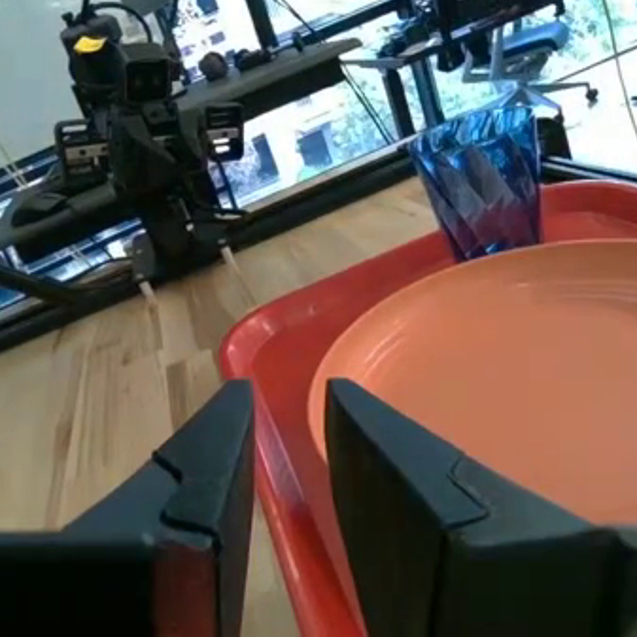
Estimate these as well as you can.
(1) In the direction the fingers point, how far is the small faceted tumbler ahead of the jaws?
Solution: The fingertips would come level with the small faceted tumbler after a forward move of 0.339 m.
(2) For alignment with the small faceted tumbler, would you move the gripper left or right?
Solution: From the hand's current position, the small faceted tumbler is to the right.
